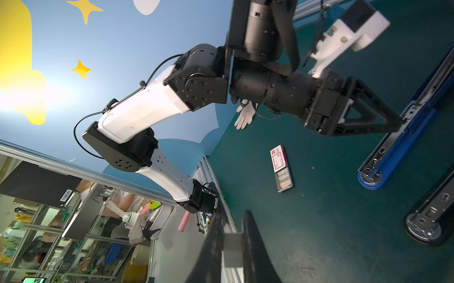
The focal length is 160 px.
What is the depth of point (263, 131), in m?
0.572
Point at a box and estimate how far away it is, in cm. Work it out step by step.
Location: (284, 183)
Opposite edges: (277, 146), (285, 189)
Apparent size = sqrt((285 - 277)^2 + (189 - 146)^2) = 44 px
Actual size ≈ 11.4 cm
Depth = focal length * actual size / apparent size = 160 * 11.4 / 44 = 41.5 cm
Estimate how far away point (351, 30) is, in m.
0.181
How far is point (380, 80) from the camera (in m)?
0.335
